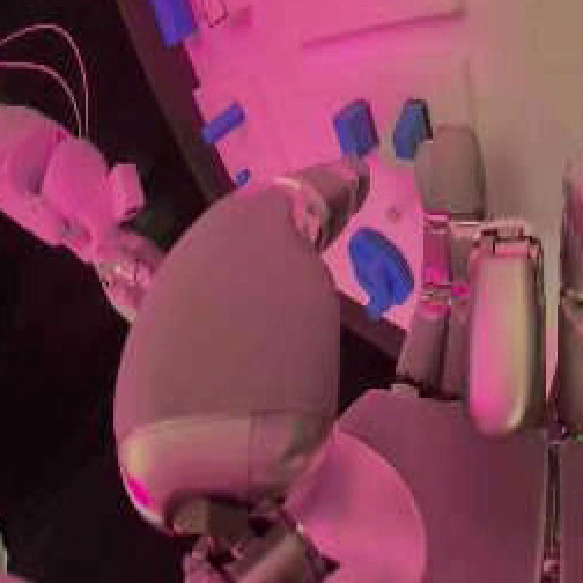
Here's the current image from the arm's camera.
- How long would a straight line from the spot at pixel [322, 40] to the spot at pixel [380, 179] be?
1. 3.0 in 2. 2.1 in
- 1. 3.0 in
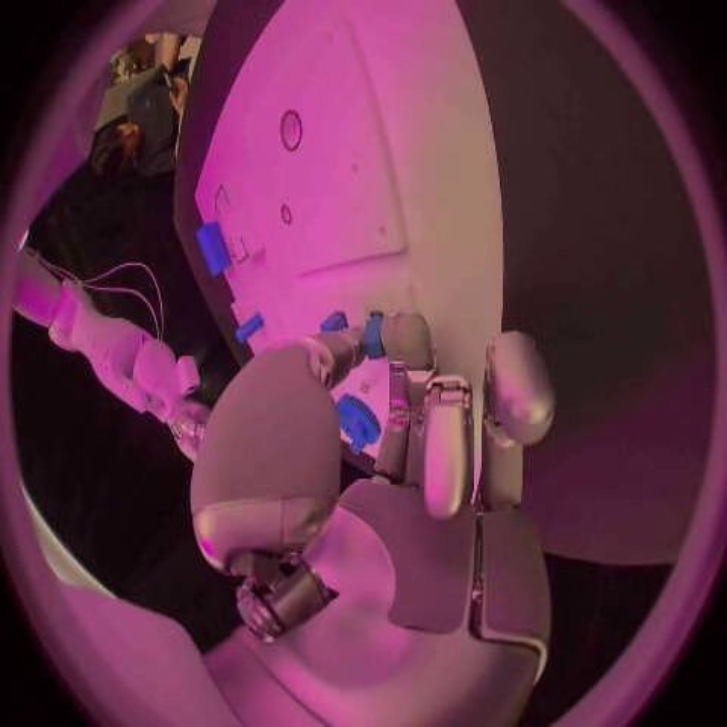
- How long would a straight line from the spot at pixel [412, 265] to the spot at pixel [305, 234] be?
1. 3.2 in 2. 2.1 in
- 1. 3.2 in
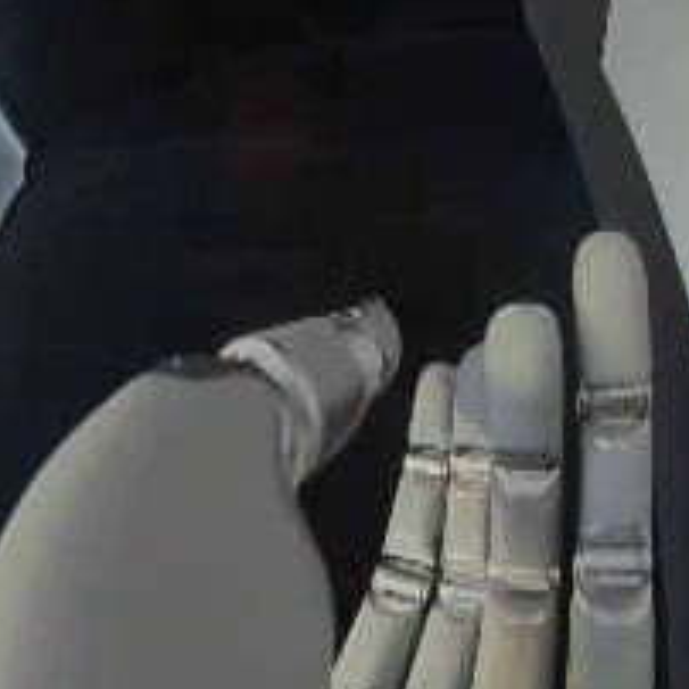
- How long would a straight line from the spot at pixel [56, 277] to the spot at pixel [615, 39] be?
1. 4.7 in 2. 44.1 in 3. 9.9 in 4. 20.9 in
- 2. 44.1 in
